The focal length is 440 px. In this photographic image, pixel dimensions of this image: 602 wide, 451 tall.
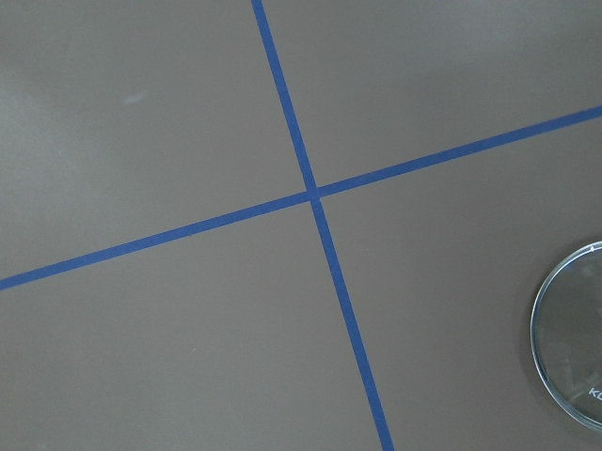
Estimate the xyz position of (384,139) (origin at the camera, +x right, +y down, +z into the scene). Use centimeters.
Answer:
(7.9, -8.4, 41.7)

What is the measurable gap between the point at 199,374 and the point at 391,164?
26.6cm

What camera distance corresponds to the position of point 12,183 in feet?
1.406

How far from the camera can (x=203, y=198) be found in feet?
1.375

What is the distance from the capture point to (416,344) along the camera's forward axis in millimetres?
399

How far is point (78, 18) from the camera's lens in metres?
0.441

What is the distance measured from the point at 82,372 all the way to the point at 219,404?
133mm

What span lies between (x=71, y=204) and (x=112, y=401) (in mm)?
192

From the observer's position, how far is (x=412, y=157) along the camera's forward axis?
0.415m

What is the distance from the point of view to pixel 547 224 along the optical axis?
0.404 metres

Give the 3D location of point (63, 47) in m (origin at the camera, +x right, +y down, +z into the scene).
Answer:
(-0.240, -0.182, 0.439)

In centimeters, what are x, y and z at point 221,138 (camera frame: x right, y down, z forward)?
(-7.7, -8.6, 42.4)

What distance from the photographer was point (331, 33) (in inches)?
16.88

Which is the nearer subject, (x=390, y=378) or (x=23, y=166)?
(x=390, y=378)

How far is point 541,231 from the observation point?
40.3 cm

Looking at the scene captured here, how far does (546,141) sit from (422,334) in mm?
216

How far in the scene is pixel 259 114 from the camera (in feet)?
1.392

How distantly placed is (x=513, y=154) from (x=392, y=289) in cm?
17.1

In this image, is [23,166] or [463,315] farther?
[23,166]

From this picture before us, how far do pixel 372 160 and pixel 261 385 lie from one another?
23.5cm
